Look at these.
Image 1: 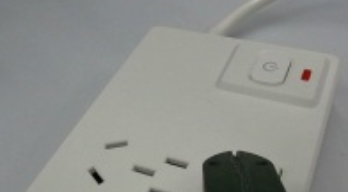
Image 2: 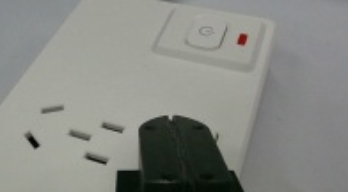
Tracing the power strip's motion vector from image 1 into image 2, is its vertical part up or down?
up

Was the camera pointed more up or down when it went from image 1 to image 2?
down

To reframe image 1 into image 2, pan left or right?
right

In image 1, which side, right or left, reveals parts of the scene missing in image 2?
left

